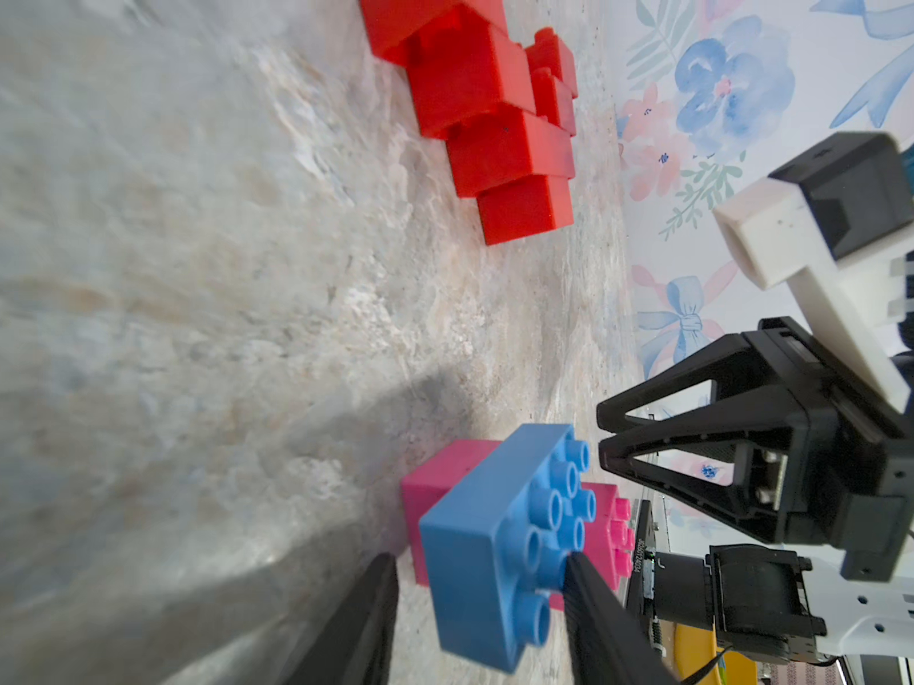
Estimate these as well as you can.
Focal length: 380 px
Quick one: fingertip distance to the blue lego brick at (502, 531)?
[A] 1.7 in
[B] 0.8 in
[B] 0.8 in
